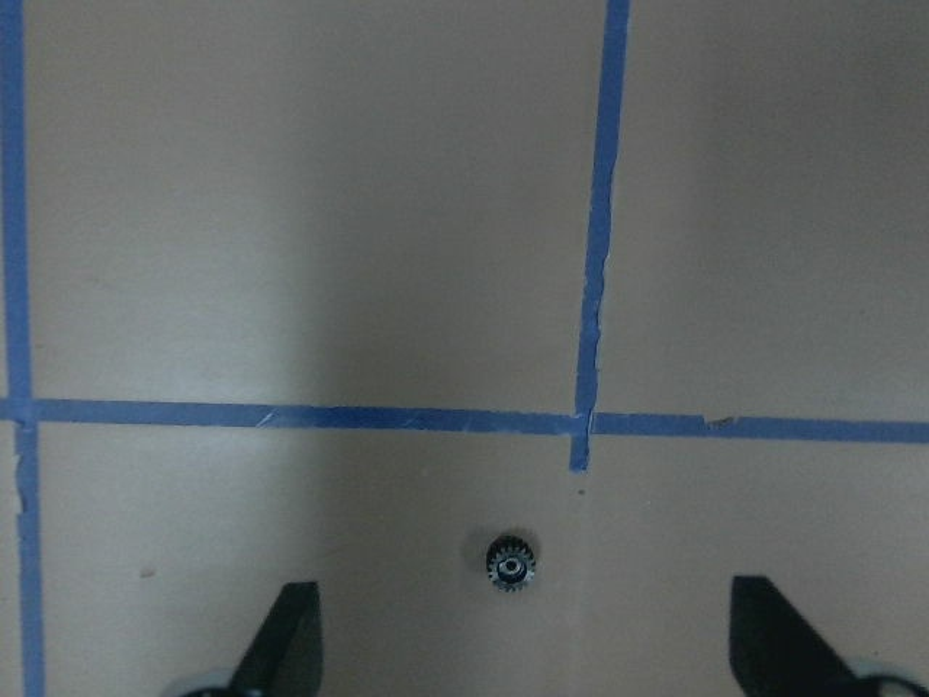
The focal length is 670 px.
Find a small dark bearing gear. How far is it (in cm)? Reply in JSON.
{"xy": [511, 559], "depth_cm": 29.8}
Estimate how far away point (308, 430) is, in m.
0.29
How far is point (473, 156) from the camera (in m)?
0.27
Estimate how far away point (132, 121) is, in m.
0.27
